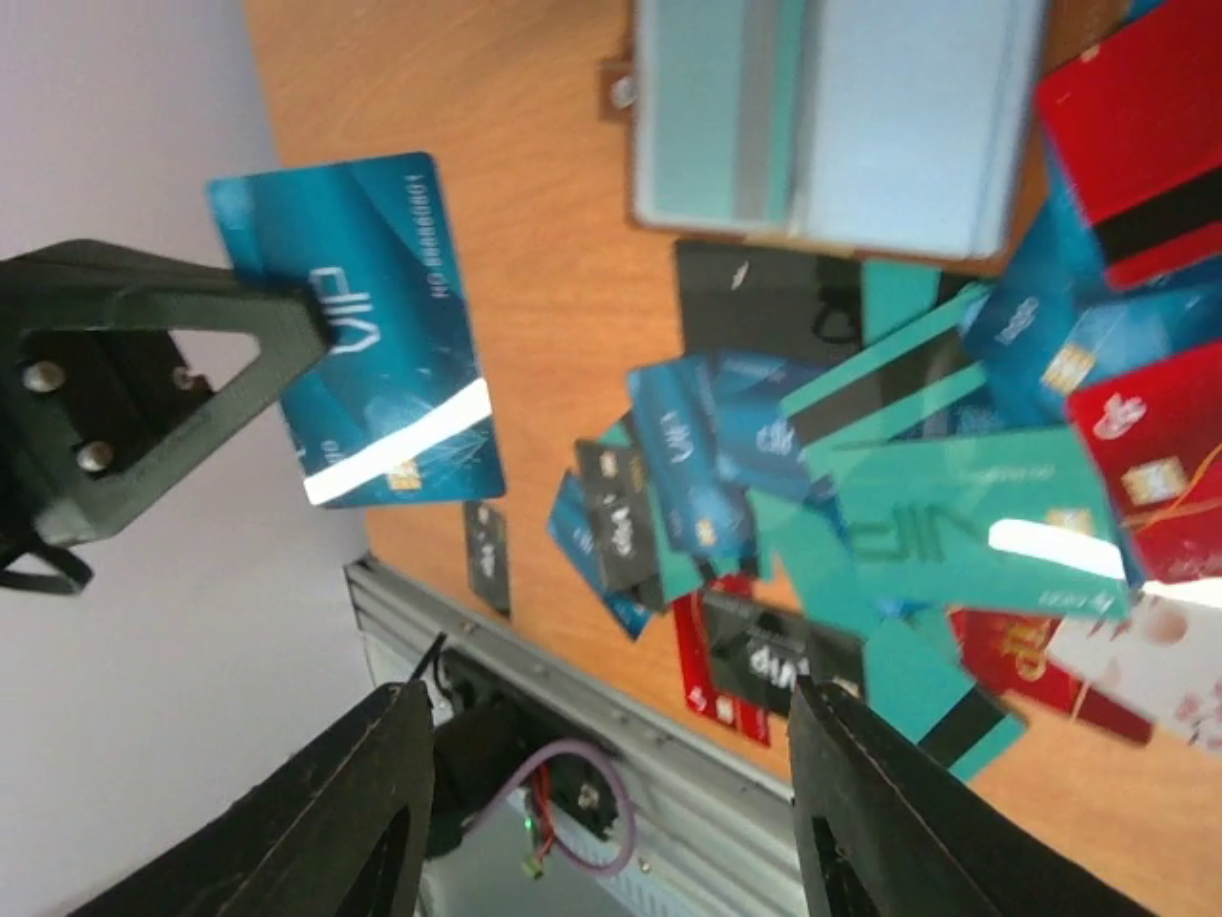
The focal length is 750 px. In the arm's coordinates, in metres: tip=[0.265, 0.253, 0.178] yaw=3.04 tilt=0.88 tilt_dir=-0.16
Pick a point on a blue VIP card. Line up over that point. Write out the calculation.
Blue VIP card: pixel (388, 419)
Where the gripper would land: (1099, 428)
Error right in the picture ≈ -0.110 m
Error up in the picture ≈ 0.004 m
Picture right, in the arm's axes = (cos(yaw), sin(yaw)) = (cos(3.04), sin(3.04)) = (-0.995, 0.101)
Picture up, in the arm's axes = (-sin(yaw), cos(yaw)) = (-0.101, -0.995)
Move = error right * picture right + error up * picture up = -0.110 * (-0.995, 0.101) + 0.004 * (-0.101, -0.995) = (0.109, -0.015) m
Target = tip + move = (0.265, 0.253) + (0.109, -0.015) = (0.374, 0.238) m
Length of the move = sqrt(0.109^2 + (-0.015)^2) = 0.110 m
Lined up already (within 0.02 m)? 0.110 >= 0.02, so no
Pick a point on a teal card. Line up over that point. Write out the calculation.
Teal card: pixel (995, 520)
Where the gripper would land: (1099, 428)
Error right in the picture ≈ -0.021 m
Error up in the picture ≈ -0.035 m
Picture right, in the arm's axes = (cos(yaw), sin(yaw)) = (cos(3.04), sin(3.04)) = (-0.995, 0.101)
Picture up, in the arm's axes = (-sin(yaw), cos(yaw)) = (-0.101, -0.995)
Move = error right * picture right + error up * picture up = -0.021 * (-0.995, 0.101) + (-0.035) * (-0.101, -0.995) = (0.024, 0.033) m
Target = tip + move = (0.265, 0.253) + (0.024, 0.033) = (0.289, 0.286) m
Length of the move = sqrt(0.024^2 + 0.033^2) = 0.041 m
Lined up already (within 0.02 m)? 0.041 >= 0.02, so no
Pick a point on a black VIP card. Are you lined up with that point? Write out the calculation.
Black VIP card: pixel (613, 476)
Where the gripper would land: (1099, 428)
Error right in the picture ≈ -0.199 m
Error up in the picture ≈ -0.087 m
Picture right, in the arm's axes = (cos(yaw), sin(yaw)) = (cos(3.04), sin(3.04)) = (-0.995, 0.101)
Picture up, in the arm's axes = (-sin(yaw), cos(yaw)) = (-0.101, -0.995)
Move = error right * picture right + error up * picture up = -0.199 * (-0.995, 0.101) + (-0.087) * (-0.101, -0.995) = (0.207, 0.066) m
Target = tip + move = (0.265, 0.253) + (0.207, 0.066) = (0.472, 0.319) m
Length of the move = sqrt(0.207^2 + 0.066^2) = 0.217 m
Lined up (within 0.02 m)? 0.217 >= 0.02, so no
